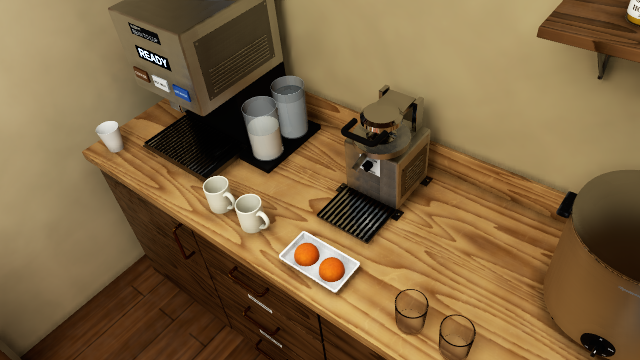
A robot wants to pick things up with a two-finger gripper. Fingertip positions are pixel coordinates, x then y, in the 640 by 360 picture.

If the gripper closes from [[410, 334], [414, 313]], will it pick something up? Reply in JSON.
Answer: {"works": true}

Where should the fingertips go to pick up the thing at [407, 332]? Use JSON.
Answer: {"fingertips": [[392, 317], [429, 319]]}

